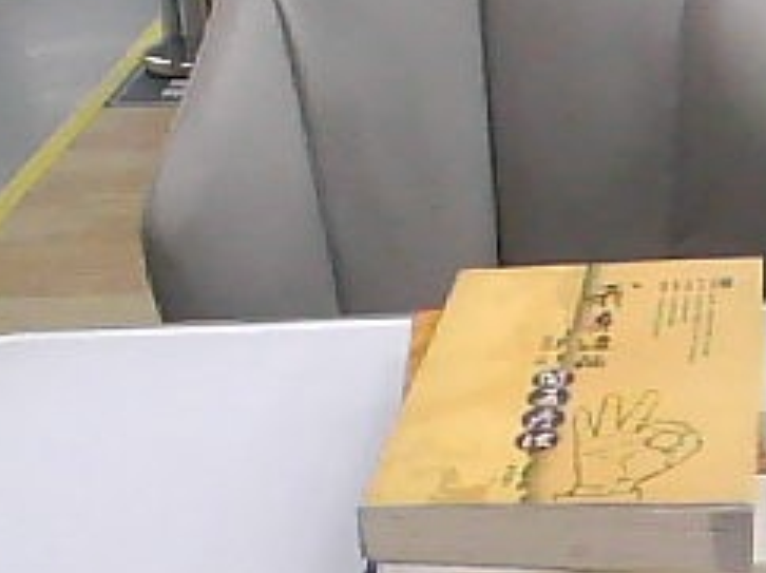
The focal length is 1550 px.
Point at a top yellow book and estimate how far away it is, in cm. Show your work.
Position in the image: (580, 409)
Edges: (400, 413), (758, 413)
Apparent size = 758 - 400 = 358 px
Real size ≈ 14.4 cm
Depth = focal length * real size / apparent size = 1550 * 14.4 / 358 = 62.3 cm
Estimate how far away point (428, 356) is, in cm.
67.6
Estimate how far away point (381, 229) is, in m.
1.100
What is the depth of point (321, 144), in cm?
107.3
